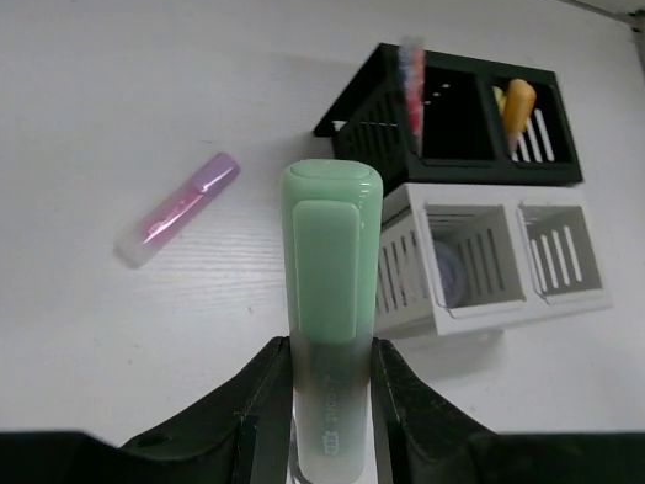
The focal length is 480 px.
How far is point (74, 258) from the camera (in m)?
0.342
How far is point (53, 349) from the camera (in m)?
0.325
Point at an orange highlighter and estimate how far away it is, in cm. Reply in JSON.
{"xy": [520, 100], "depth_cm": 39.5}
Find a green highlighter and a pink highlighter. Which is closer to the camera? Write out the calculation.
Green highlighter: at (331, 198), depth ≈ 10.4 cm
Pink highlighter: at (156, 229), depth ≈ 36.8 cm
Comparison: 10.4 < 36.8
Closer: green highlighter
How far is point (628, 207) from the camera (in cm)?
66.3
